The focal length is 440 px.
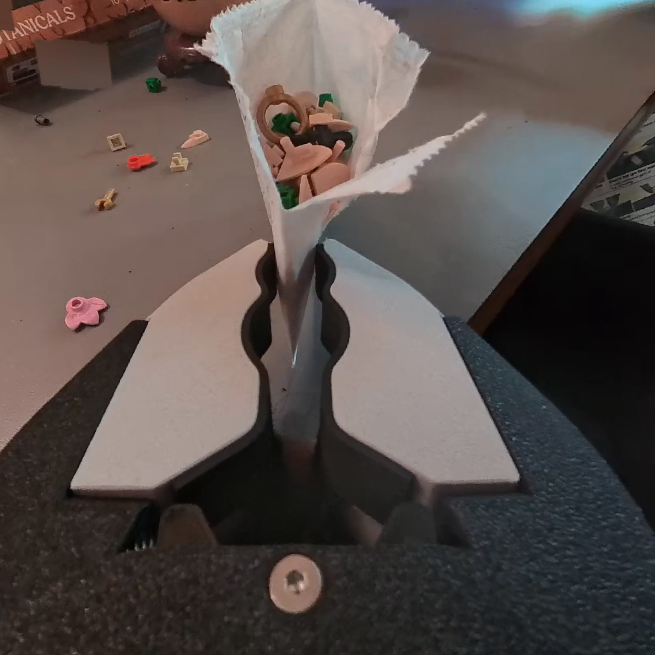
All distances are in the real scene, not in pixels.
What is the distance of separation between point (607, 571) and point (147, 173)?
0.241m

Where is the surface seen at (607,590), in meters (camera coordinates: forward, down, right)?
(0.059, 0.030, 0.032)

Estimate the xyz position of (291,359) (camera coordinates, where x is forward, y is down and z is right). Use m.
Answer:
(0.152, 0.009, -0.013)

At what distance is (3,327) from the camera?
0.167m

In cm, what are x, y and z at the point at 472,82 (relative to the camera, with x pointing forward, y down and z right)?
(26.2, -15.2, 8.8)

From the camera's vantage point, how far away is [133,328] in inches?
3.59

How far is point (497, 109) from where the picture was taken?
0.242 m

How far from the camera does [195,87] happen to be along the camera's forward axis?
11.27 inches

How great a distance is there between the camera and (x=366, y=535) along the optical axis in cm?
12.3

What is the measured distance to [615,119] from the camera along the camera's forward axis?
0.227 meters

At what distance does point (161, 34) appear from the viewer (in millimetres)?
356

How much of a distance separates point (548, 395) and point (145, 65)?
0.367 metres

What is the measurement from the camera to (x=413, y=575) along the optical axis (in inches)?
2.16

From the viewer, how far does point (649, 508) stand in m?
0.219
